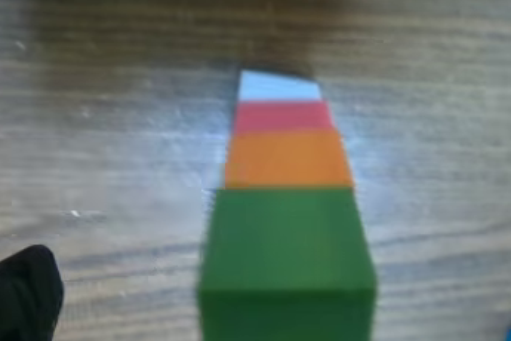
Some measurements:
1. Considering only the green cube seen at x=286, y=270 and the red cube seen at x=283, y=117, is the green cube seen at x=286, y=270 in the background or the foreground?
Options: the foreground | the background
the foreground
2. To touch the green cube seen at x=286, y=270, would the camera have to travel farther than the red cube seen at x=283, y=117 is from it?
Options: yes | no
no
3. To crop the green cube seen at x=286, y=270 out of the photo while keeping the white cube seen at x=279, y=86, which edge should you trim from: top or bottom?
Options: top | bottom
bottom
